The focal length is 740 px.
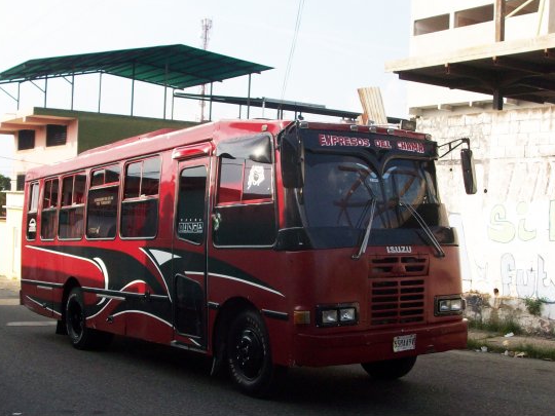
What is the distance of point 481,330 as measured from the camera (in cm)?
1277

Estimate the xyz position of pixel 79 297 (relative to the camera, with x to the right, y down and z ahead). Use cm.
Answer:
(-297, 134, 1114)

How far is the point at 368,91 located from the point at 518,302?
4.83m

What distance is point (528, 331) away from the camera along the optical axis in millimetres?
12133

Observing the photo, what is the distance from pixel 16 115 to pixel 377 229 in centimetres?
3027

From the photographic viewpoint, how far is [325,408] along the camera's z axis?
281 inches

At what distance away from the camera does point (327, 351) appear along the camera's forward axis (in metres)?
6.64

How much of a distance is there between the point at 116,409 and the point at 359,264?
2.69 meters

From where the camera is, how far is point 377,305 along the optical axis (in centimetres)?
698

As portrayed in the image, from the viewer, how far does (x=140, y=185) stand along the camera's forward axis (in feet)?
31.5

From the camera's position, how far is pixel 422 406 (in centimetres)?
719

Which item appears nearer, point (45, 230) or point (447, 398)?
point (447, 398)

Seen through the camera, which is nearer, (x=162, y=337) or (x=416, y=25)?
(x=162, y=337)

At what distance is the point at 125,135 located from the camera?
33.9m

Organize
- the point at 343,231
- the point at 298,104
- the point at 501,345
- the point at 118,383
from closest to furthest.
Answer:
1. the point at 343,231
2. the point at 118,383
3. the point at 501,345
4. the point at 298,104

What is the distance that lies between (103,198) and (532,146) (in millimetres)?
7110

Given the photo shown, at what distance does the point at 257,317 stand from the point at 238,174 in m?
1.50

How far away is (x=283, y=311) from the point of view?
6814 millimetres

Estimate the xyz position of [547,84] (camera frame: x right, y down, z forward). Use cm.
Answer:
(561, -257, 1528)

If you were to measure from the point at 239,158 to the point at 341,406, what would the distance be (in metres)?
2.68

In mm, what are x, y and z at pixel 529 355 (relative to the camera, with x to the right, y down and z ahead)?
(3648, 2139, 10686)

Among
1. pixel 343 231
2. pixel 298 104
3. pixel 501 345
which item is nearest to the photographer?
pixel 343 231
